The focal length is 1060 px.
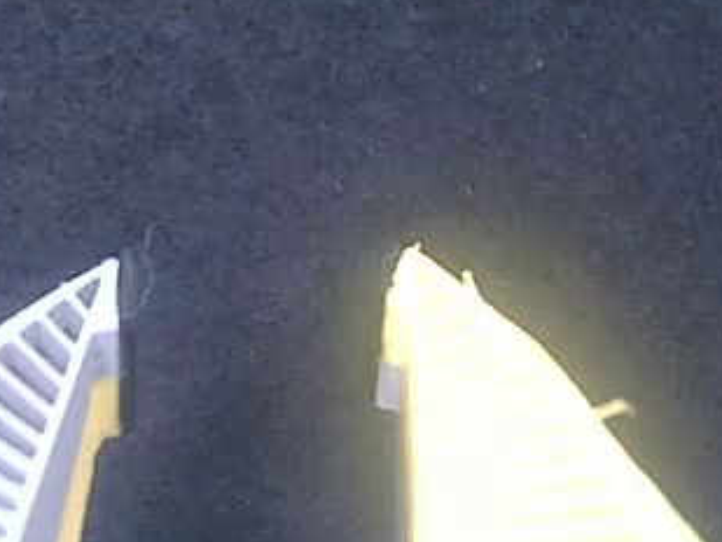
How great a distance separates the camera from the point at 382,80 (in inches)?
7.52

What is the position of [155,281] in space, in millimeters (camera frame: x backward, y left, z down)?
(-169, 33, 2)

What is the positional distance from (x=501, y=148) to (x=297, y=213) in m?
0.04

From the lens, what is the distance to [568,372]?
194mm

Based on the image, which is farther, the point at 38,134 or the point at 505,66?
the point at 505,66

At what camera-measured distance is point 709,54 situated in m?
0.22

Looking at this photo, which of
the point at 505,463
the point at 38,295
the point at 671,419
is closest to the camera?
the point at 505,463

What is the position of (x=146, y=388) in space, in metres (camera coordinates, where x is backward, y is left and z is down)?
(-0.165, 0.033, 0.018)

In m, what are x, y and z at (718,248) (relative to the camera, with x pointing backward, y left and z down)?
(-0.212, -0.067, -0.005)

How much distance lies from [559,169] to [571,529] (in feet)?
0.39

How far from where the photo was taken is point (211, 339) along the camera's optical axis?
0.17m

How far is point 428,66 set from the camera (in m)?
0.20

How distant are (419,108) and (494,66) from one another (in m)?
0.02

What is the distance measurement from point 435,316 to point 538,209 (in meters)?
0.08

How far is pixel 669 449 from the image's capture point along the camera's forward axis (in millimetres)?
199

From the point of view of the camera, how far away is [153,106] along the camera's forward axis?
17.4cm

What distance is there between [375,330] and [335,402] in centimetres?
1.4

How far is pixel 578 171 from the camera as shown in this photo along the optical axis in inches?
7.99

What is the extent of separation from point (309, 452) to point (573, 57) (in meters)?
0.09

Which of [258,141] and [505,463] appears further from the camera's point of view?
[258,141]

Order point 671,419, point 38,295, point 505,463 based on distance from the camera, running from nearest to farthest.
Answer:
1. point 505,463
2. point 38,295
3. point 671,419

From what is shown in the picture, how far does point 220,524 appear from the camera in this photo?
16.6 centimetres
